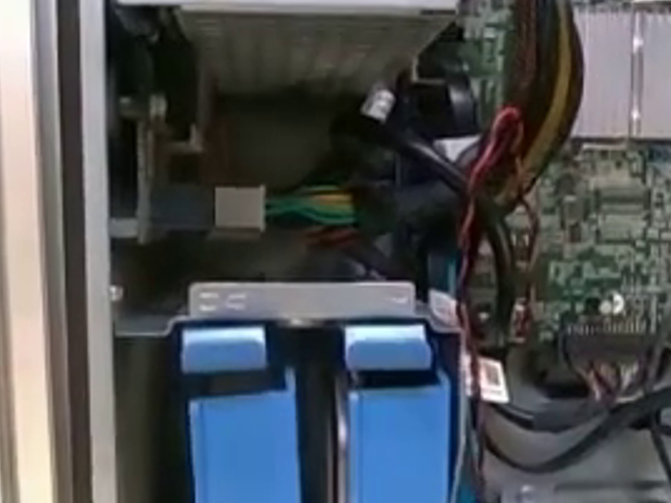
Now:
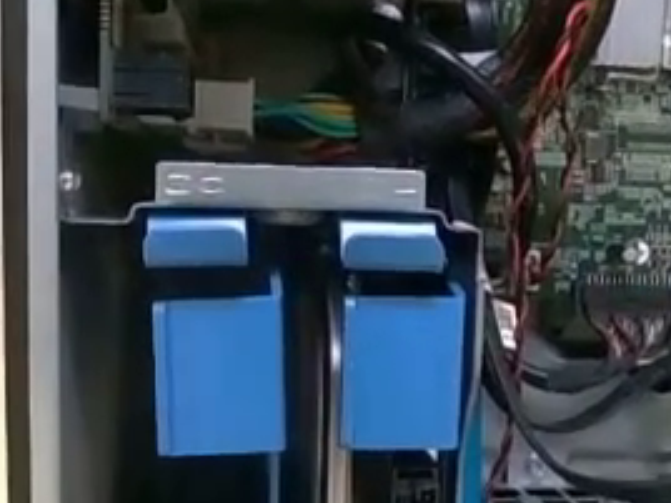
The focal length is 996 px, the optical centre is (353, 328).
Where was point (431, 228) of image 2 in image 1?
[420, 331]
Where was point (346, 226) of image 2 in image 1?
[349, 332]
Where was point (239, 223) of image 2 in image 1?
[258, 333]
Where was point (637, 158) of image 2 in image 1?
[610, 219]
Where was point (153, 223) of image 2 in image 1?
[188, 336]
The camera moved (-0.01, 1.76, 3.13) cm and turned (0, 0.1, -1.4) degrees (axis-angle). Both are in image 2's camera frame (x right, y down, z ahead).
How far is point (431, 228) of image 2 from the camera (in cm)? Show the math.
Match in image 1: (420, 331)
Lens distortion: small
Without the rotation = (420, 331) rotated by (0, -0.1, 1.4) degrees = (418, 333)
Disparity in y = 333 - 228 = 105 px
Pixels from centre = 333 - 328 = 5 px
Depth = (focal length · move down - pixels from centre · move ahead) / disparity = (996 · 1.76 - 5 · 3.13) / 105 = (1752.96 - 15.65) / 105 = 1737.31 / 105 = 16.5 cm
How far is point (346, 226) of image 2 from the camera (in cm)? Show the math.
Match in image 1: (349, 332)
Lens distortion: small
Without the rotation = (349, 332) rotated by (0, -0.1, 1.4) degrees = (347, 332)
Disparity in y = 332 - 226 = 106 px
Pixels from centre = 332 - 328 = 4 px
Depth = (focal length · move down - pixels from centre · move ahead) / disparity = (996 · 1.76 - 4 · 3.13) / 106 = (1752.96 - 12.52) / 106 = 1740.44 / 106 = 16.4 cm
